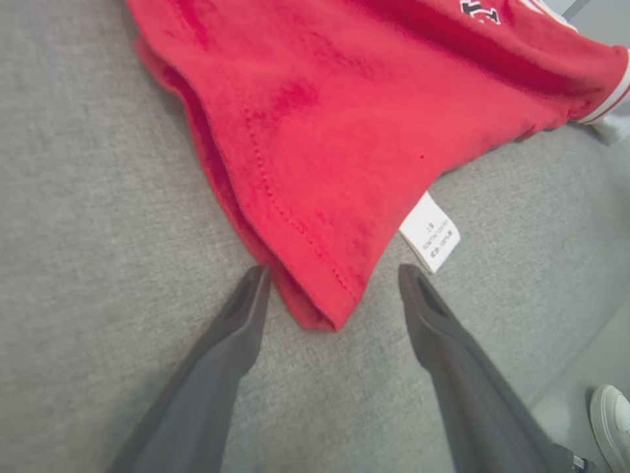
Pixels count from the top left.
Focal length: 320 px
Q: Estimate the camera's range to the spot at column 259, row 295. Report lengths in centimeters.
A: The depth of the spot at column 259, row 295 is 8.9 cm.
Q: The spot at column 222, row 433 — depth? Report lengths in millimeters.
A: The camera sees the spot at column 222, row 433 at a depth of 69 mm.
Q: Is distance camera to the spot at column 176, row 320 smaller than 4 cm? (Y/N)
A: N
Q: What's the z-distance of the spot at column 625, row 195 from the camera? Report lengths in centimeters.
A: Relative to the camera, the spot at column 625, row 195 sits at a depth of 24.7 cm.
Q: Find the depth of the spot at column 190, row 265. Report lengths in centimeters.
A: Relative to the camera, the spot at column 190, row 265 sits at a depth of 9.3 cm.
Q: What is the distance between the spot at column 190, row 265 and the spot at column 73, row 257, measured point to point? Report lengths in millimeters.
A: distance from the spot at column 190, row 265 to the spot at column 73, row 257 is roughly 27 mm
